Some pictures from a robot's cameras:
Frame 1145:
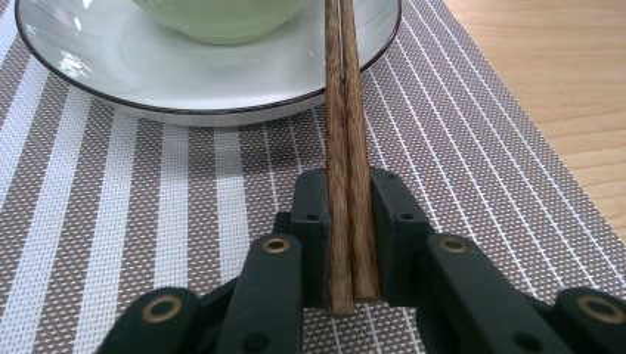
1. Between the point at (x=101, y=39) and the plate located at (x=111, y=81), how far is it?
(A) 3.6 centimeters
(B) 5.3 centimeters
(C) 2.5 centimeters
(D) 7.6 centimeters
(A)
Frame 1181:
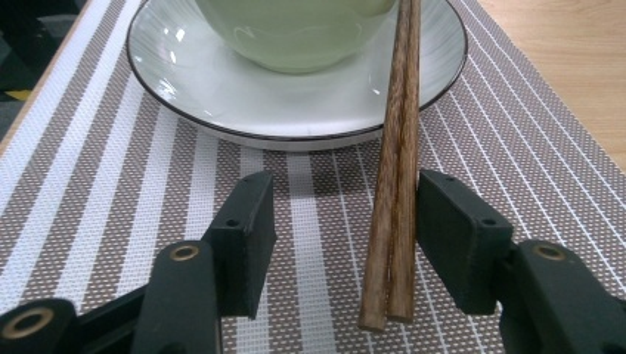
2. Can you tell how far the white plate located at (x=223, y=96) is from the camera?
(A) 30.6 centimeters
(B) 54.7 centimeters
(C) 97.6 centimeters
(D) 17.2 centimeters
(D)
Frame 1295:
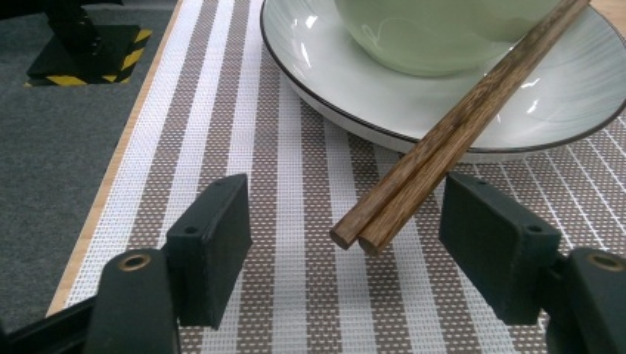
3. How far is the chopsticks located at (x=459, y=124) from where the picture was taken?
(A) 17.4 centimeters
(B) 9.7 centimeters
(B)
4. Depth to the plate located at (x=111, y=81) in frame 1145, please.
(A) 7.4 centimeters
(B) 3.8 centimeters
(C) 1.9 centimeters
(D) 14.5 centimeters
(D)
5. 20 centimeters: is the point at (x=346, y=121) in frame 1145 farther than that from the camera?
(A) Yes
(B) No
(B)
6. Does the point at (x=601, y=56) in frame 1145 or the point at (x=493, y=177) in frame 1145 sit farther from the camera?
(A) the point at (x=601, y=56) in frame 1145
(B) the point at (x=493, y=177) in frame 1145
(A)
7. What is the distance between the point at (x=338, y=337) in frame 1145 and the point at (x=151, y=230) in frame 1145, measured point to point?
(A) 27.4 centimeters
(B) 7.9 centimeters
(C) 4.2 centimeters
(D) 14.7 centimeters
(B)
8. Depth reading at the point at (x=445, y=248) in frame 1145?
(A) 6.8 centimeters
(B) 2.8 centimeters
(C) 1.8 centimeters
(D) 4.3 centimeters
(A)
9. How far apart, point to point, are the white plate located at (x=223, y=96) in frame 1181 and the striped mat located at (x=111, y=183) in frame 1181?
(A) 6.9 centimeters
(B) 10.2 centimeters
(A)
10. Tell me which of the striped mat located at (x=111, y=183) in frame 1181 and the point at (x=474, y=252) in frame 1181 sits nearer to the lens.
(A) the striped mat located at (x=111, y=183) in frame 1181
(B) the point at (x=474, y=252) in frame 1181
(B)
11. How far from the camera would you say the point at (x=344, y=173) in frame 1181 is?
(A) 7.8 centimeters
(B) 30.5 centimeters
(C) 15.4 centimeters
(C)
